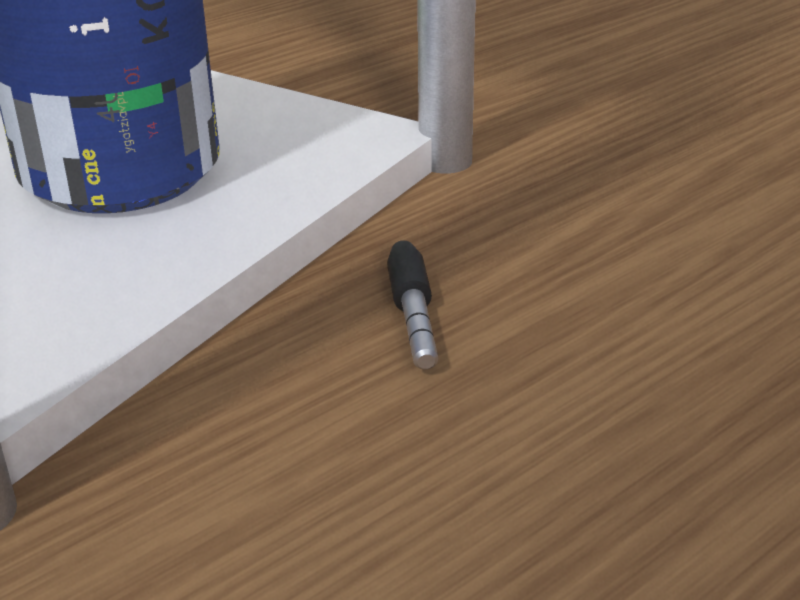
(1) I'm trying to figure out if the point at x=426, y=135 or the plug at x=413, y=300 is closer to the camera. Which?
Solution: The plug at x=413, y=300
(2) I'm trying to figure out if the point at x=633, y=478 or the point at x=294, y=343 is closer to the camera. Which?
Solution: The point at x=633, y=478
(3) I'm trying to figure out if the point at x=709, y=108 or the point at x=546, y=347 is closer to the camera. Which?
Solution: The point at x=546, y=347
